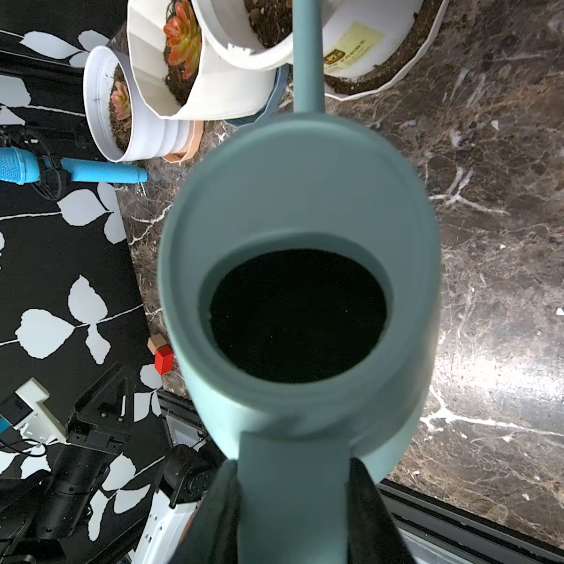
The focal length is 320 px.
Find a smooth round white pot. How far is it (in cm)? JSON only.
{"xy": [159, 137], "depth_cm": 44.3}
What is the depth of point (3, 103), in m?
0.63
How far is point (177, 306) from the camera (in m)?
0.08
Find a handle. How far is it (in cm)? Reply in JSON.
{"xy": [287, 508], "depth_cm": 7.1}
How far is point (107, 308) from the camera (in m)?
0.77
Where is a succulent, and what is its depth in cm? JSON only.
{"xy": [118, 90], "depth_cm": 43.5}
